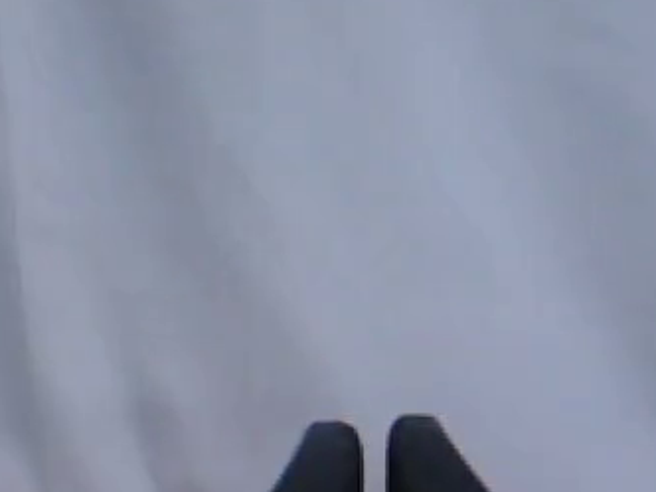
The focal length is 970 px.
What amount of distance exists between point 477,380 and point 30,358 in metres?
0.349

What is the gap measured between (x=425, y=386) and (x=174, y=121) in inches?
10.29

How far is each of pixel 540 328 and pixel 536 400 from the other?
53 millimetres

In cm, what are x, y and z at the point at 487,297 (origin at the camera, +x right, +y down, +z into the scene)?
(11.1, 3.6, 67.8)

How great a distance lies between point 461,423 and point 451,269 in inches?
4.59

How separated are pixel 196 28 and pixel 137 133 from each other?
8.8cm

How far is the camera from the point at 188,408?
754 mm

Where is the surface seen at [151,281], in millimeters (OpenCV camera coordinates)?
(-133, 27, 731)

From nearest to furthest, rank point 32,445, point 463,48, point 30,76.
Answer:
1. point 463,48
2. point 30,76
3. point 32,445

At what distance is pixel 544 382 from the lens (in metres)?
0.684

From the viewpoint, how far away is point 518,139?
25.39 inches

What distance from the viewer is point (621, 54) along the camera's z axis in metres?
0.616

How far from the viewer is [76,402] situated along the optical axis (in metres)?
0.774

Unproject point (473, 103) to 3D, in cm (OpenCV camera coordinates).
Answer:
(9.6, -9.4, 64.5)

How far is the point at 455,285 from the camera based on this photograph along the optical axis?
26.79 inches

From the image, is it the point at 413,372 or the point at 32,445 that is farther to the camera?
the point at 32,445

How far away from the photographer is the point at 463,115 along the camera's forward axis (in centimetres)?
64.8

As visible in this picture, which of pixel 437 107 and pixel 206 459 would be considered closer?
pixel 437 107

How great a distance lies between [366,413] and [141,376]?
0.585 ft

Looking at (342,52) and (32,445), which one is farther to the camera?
(32,445)

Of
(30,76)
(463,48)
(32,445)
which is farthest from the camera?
(32,445)

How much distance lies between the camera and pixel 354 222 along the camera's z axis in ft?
2.244

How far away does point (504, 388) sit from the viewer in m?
0.692
